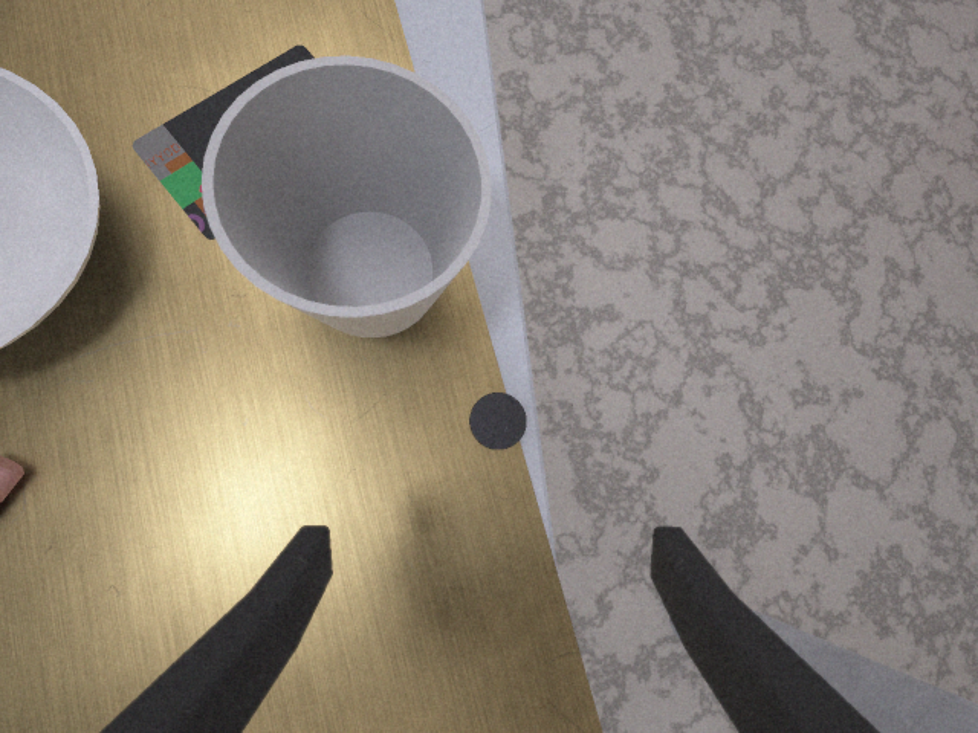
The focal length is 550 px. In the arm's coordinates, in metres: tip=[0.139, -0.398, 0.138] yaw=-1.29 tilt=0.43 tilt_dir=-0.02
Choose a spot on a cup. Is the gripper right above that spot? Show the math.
Cup: pixel (347, 191)
Spot straight below the gripper: (461, 519)
Gap right in the image ≈ -0.049 m
Gap up in the image ≈ 0.127 m
Image right, in the arm's axes = (cos(yaw), sin(yaw)) = (cos(-1.29), sin(-1.29)) = (0.277, -0.961)
Image up, in the arm's axes = (-sin(yaw), cos(yaw)) = (0.961, 0.277)
Move = gap right · image right + gap up · image up = -0.049 · (0.277, -0.961) + 0.127 · (0.961, 0.277) = (0.108, 0.082) m
New position = tip + move = (0.139, -0.398) + (0.108, 0.082) = (0.247, -0.316) m
Length of the move = √(0.108² + 0.082²) = 0.136 m
Lined up (within 0.02 m)? 0.136 ≥ 0.02, so no
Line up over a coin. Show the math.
Coin: pixel (497, 420)
Spot straight below the gripper: (461, 519)
Gap right in the image ≈ 0.014 m
Gap up in the image ≈ 0.040 m
Image right, in the arm's axes = (cos(yaw), sin(yaw)) = (cos(-1.29), sin(-1.29)) = (0.277, -0.961)
Image up, in the arm's axes = (-sin(yaw), cos(yaw)) = (0.961, 0.277)
Move = gap right · image right + gap up · image up = 0.014 · (0.277, -0.961) + 0.040 · (0.961, 0.277) = (0.042, -0.002) m
New position = tip + move = (0.139, -0.398) + (0.042, -0.002) = (0.181, -0.400) m
Length of the move = √(0.042² + (-0.002)²) = 0.042 m
Lined up already (within 0.02 m)? 0.042 ≥ 0.02, so no
